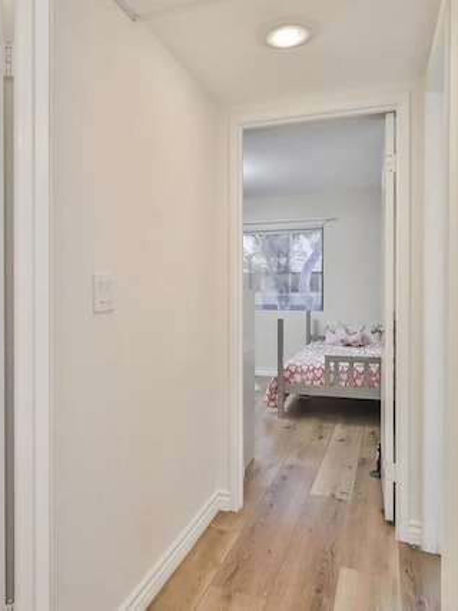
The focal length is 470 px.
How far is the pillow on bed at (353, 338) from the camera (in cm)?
517.6
